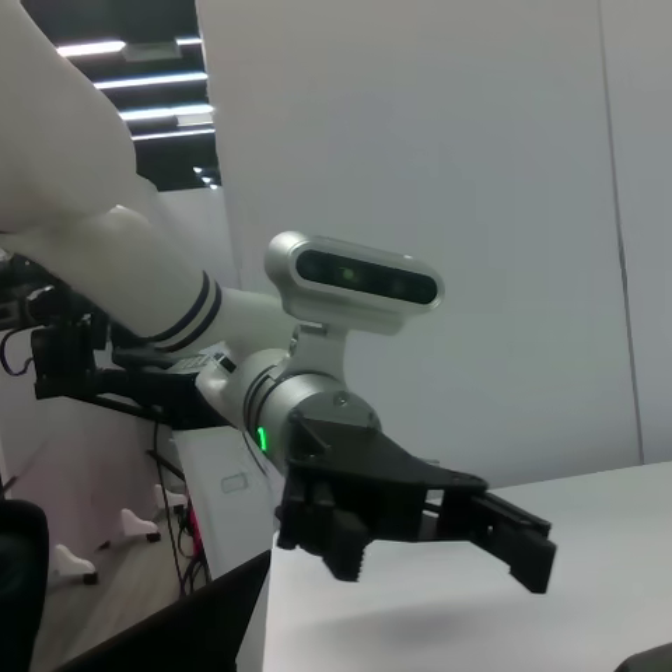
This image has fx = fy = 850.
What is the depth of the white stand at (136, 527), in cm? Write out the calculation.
Physical span ≈ 17.1 cm
Edges: (122, 520), (158, 539)
Apparent span = sqrt((158 - 122)^2 + (539 - 520)^2) = 41 px
Depth = focal length * physical span / apparent span = 850 * 17.1 / 41 = 354.5 cm
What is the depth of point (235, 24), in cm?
80.3
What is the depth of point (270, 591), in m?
0.612
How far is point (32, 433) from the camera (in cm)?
275.0
